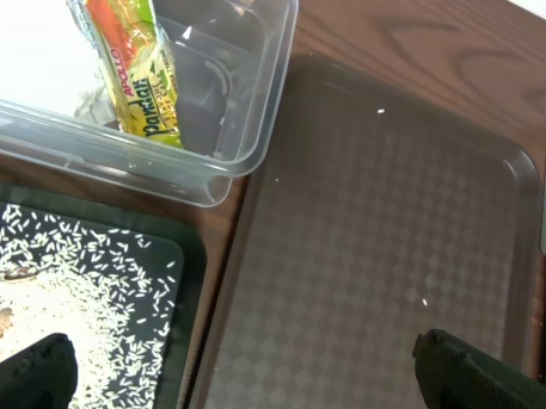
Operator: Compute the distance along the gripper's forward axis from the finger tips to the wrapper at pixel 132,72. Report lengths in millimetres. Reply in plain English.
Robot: Only counting the approach direction, the wrapper at pixel 132,72 is forward of the fingertip plane by 218 millimetres.
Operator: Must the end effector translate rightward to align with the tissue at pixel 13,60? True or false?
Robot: false
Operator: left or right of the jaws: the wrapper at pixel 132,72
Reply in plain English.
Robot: The lateral correction needed for the wrapper at pixel 132,72 is to the left.
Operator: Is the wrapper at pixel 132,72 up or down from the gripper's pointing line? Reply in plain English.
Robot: In the end effector's frame, the vertical direction toward the wrapper at pixel 132,72 is up.
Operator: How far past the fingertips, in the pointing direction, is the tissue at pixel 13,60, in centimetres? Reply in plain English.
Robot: The axial distance from the jaws to the tissue at pixel 13,60 is 21.8 centimetres.
